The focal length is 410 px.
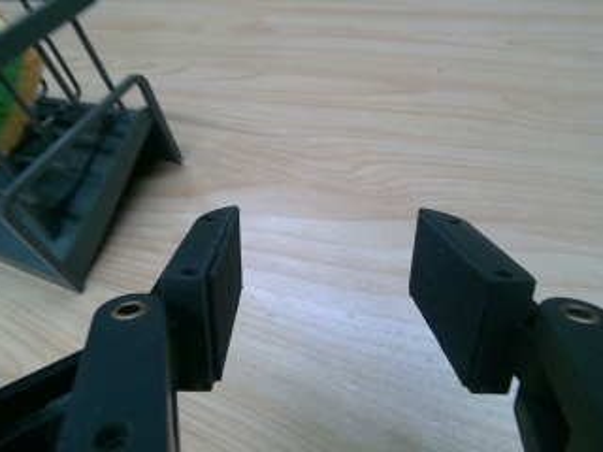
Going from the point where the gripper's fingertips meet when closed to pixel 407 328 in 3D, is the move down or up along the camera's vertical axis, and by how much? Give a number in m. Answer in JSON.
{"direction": "down", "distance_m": 0.032}

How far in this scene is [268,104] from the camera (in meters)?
0.266

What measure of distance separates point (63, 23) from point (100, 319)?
0.465 feet

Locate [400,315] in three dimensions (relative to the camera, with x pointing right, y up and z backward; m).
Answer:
(0.040, -0.036, -0.165)

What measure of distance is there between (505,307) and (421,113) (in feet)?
0.608

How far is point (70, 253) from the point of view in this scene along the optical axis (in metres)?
0.184

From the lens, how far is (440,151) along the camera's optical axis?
218 millimetres

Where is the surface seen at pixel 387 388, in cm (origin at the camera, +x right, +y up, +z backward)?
(3.1, -5.9, -14.9)

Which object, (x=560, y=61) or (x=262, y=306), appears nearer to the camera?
(x=262, y=306)

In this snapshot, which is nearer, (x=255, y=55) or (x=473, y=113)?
(x=473, y=113)

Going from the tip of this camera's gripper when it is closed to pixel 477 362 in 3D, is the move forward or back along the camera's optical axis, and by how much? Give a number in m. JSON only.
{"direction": "back", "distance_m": 0.032}

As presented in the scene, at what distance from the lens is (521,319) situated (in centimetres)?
7.6

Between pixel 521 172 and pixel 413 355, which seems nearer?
pixel 413 355

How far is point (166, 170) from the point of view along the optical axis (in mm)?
239

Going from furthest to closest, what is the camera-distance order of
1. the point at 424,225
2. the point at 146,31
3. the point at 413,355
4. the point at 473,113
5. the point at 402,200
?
the point at 146,31 > the point at 473,113 > the point at 402,200 > the point at 413,355 > the point at 424,225

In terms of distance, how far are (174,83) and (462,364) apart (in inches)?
11.28

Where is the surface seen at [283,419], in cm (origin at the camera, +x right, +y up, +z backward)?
(-0.6, -7.0, -14.7)

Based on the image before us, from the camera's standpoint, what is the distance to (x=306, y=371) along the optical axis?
0.513 feet

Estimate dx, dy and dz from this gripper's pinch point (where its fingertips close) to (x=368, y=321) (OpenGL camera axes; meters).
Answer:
(0.020, -0.030, -0.053)

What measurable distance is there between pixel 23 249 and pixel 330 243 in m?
0.143

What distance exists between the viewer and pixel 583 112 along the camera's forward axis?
22.2 centimetres

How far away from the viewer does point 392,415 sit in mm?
143

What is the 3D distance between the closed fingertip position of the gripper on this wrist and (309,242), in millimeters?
80

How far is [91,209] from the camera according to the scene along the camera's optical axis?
0.624 ft

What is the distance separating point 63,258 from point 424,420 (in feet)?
0.539

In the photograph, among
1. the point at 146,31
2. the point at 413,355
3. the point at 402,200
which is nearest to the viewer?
the point at 413,355

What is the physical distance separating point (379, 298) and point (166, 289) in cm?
11.4
